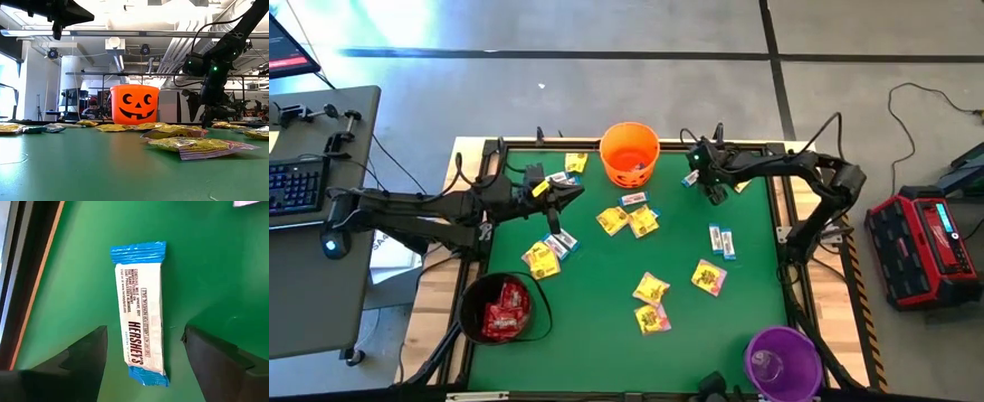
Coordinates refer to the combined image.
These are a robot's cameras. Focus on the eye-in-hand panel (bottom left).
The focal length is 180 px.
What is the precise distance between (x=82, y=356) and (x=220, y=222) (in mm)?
82

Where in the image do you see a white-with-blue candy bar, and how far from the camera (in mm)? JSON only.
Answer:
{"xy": [140, 310], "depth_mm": 107}

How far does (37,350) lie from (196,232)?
0.17m

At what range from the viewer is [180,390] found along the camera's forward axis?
11.4 cm

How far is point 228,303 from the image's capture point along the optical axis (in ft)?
0.29

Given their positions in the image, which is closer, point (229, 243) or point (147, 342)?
point (229, 243)

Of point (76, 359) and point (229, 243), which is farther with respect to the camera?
point (229, 243)

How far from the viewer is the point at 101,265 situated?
0.12m

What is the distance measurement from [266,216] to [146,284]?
0.06 meters

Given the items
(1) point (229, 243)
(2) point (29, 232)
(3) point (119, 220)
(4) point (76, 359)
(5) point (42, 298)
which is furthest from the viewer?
(5) point (42, 298)

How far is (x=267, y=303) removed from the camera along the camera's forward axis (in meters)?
0.08

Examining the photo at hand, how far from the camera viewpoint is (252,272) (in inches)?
3.23

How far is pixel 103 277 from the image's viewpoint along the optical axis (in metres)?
0.12

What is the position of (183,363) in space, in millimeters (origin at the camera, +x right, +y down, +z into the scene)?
(30, 37, 108)

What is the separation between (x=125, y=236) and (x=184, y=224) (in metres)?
0.03

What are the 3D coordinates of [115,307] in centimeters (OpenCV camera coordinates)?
(-1.3, 0.4, 12.0)

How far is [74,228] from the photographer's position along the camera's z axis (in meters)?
0.12

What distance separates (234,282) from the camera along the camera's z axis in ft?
0.28
